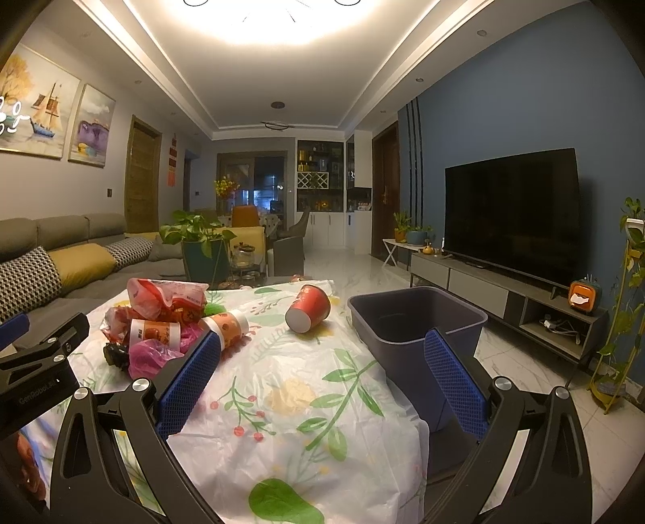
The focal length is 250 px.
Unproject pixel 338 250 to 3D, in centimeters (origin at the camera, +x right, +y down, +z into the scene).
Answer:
(32.2, -28.7, 502.1)

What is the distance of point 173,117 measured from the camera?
9.533 feet

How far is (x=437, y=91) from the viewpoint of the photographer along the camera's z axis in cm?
211.3

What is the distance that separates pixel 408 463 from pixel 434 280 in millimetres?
1997

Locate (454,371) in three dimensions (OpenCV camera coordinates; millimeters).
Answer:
(52, 42, 82)

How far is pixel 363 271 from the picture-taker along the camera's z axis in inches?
133.33

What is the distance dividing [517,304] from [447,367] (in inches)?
57.34

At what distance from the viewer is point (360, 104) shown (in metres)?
3.38

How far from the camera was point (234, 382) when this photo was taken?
1.026ft

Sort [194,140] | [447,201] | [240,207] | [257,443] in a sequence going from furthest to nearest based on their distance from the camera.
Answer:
[194,140]
[240,207]
[447,201]
[257,443]

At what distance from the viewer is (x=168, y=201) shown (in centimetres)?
348.3

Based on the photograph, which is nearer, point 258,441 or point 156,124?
point 258,441

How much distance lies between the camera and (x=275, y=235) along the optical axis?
4015mm

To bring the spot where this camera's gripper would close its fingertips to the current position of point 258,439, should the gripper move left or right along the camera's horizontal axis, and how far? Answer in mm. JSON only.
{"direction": "left", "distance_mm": 75}

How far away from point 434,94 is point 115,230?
3.78 metres

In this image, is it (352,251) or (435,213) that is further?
(352,251)

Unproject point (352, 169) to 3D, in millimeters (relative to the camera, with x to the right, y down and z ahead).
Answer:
(603, -1906, 4726)

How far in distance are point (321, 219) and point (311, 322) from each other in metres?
4.82

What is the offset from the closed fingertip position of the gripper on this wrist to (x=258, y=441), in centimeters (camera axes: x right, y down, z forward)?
(-7.4, 16.8, 10.0)

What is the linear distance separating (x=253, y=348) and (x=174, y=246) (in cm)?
216.2

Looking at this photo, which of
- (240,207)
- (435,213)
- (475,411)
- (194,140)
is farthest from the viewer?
(194,140)

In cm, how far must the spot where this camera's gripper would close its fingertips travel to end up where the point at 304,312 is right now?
30.9

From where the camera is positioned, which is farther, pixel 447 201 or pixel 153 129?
pixel 153 129

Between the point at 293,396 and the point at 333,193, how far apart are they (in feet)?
16.74

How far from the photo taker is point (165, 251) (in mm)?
2039

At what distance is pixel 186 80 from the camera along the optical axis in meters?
2.26

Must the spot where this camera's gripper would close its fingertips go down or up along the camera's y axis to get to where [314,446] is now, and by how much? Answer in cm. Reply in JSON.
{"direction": "down", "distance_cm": 16.7}
